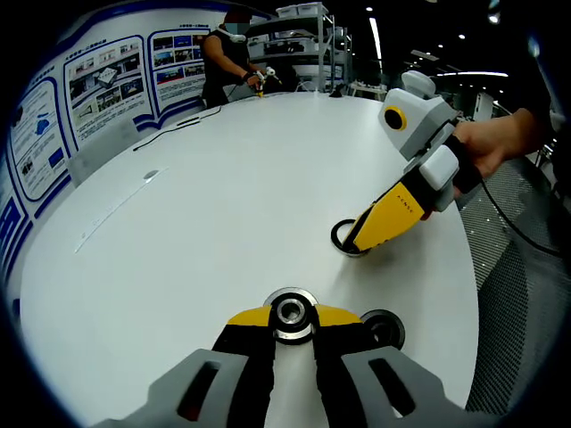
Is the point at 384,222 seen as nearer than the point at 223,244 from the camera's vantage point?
Yes

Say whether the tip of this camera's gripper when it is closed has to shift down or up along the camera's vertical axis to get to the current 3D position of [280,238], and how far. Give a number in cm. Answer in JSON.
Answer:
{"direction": "up", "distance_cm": 3.8}

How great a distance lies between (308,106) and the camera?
775mm

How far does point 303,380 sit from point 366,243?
0.352ft

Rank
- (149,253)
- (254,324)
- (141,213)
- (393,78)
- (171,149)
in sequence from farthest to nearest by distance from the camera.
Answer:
(393,78)
(171,149)
(141,213)
(149,253)
(254,324)

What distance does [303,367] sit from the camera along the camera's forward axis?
10.5cm

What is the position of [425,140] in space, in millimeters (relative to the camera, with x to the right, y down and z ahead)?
(129, -75, 137)

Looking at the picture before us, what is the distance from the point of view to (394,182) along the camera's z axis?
0.274m

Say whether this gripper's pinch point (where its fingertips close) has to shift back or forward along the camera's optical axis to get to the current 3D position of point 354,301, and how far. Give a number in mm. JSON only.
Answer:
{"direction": "forward", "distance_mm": 27}

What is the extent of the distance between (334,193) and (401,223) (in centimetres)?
15.1

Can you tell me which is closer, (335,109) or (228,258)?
(228,258)

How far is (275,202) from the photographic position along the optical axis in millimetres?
241

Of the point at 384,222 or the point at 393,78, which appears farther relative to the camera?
the point at 393,78

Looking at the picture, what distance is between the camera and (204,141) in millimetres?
466

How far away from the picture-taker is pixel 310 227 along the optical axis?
0.207 meters

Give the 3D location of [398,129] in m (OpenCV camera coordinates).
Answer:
(0.111, -0.092, 0.157)

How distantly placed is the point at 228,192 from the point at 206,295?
15.9cm

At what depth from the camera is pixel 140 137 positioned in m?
1.425

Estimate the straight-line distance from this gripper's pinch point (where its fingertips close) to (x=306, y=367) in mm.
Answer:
50

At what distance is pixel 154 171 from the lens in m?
0.351

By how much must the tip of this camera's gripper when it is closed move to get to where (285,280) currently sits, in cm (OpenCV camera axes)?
(-0.9, -0.4, 4.6)

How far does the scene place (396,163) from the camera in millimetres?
326

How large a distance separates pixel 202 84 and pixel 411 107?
2.695 meters

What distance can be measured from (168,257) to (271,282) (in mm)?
124

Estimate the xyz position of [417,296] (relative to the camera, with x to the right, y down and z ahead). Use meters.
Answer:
(0.117, 0.072, 0.136)

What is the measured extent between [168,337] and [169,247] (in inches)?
4.27

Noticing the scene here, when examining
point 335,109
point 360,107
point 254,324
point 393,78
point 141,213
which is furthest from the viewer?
point 393,78
